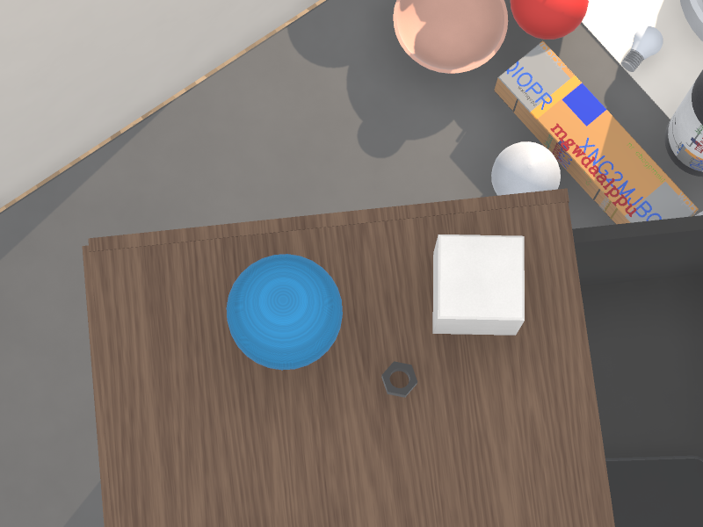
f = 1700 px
How much more distant from the viewpoint is the box at (589,140) than the cube at (478,285) (inches)? Round it. Just the number.
22
How much more distant from the viewpoint is the ball at (525,169) than the point at (490,348) (inches)? Round it. Just the number.
20
How much more distant from the viewpoint is the point at (25,263) than the point at (332,259) (inches)? Round it. Just the number.
21
How much more distant from the viewpoint is the point at (592,104) than the point at (557,343) (inches)? Round it. Just the number.
21
